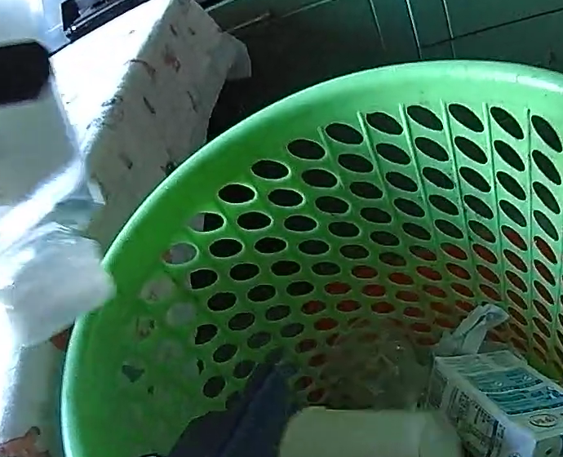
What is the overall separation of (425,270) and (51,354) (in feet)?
0.788

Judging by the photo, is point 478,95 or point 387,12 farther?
point 387,12

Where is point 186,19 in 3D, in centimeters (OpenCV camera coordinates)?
(-14.1, -27.3, 62.7)

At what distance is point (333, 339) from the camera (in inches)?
13.44

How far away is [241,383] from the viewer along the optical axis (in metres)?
0.292

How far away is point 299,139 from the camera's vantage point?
0.921ft

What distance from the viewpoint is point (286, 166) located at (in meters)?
0.286

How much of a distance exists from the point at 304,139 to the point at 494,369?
0.187 meters

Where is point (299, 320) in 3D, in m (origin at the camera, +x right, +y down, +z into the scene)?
(0.011, 0.059, 0.325)

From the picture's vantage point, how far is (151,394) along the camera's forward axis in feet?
0.752

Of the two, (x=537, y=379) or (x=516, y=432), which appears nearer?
(x=516, y=432)

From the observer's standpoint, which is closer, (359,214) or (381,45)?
(359,214)

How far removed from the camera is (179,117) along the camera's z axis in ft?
1.606

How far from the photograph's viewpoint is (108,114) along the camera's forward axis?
0.364 meters

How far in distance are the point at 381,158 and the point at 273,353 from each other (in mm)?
140

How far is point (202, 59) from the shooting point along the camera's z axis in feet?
2.041

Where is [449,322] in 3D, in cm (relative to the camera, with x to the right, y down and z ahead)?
(12.2, 7.0, 35.1)

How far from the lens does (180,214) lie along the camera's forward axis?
26.6 cm

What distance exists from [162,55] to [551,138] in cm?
41.8

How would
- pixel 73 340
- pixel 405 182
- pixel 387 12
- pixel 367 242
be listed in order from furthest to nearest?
pixel 387 12 → pixel 367 242 → pixel 405 182 → pixel 73 340

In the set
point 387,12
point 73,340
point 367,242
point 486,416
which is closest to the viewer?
point 73,340

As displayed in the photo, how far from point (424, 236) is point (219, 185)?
13.4 centimetres

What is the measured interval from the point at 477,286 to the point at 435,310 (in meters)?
0.040
